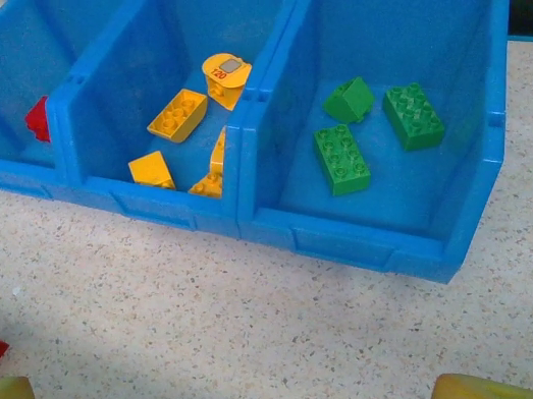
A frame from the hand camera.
- To pick up the green brick at pixel (348, 173), how wide is it across in centimetres?
- 3.4 cm
- For the log: distance between the green brick at pixel (348, 173) and the blue tray at pixel (109, 65) in centimetres?
- 22.4 cm
- What's the camera depth reading for the green brick at pixel (348, 173) in centimetres?
- 33.7 cm
